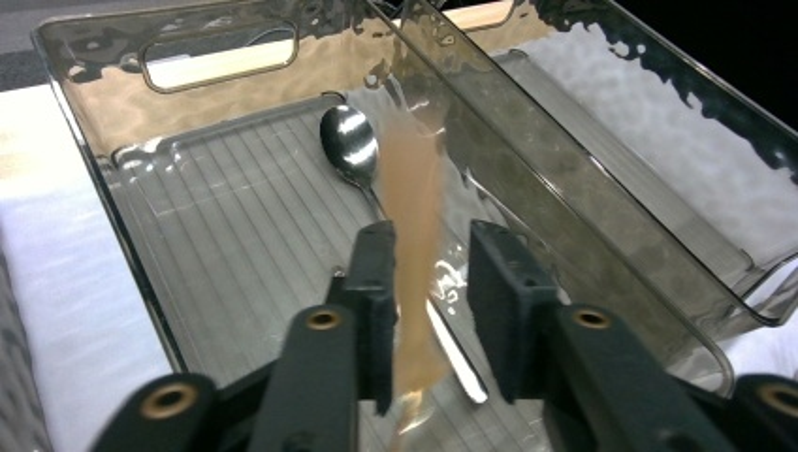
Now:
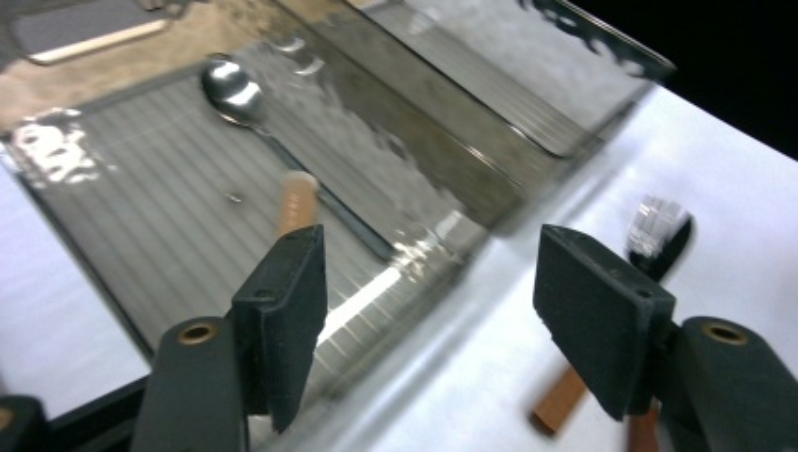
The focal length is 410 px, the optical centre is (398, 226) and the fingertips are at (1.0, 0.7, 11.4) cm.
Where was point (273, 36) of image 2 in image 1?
[401, 85]
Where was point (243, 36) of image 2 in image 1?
[366, 78]
